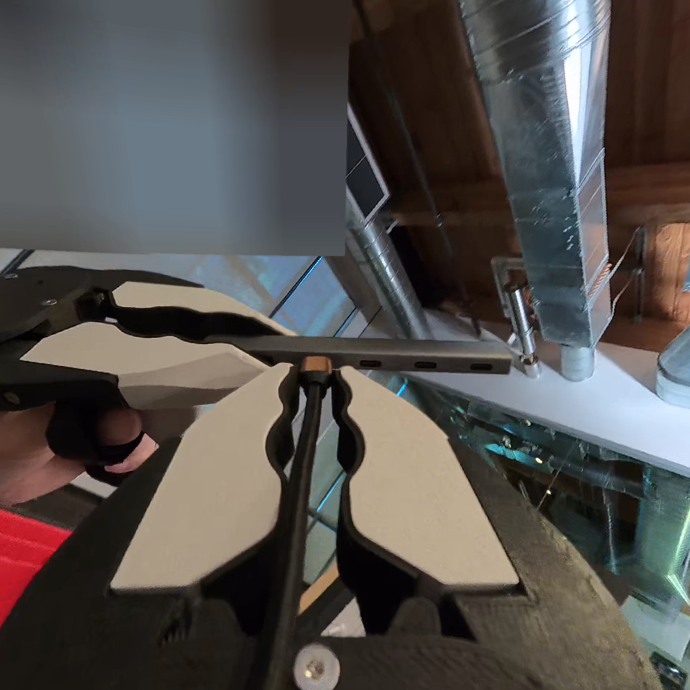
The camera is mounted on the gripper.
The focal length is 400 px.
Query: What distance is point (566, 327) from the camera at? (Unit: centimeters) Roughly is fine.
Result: 260 cm
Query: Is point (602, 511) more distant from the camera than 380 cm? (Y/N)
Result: Y
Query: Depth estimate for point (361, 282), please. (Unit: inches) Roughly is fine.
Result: 163 in
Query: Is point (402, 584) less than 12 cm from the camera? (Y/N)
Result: Y
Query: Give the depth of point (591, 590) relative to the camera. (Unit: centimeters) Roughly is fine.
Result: 6 cm
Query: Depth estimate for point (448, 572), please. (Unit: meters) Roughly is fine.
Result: 0.06 m
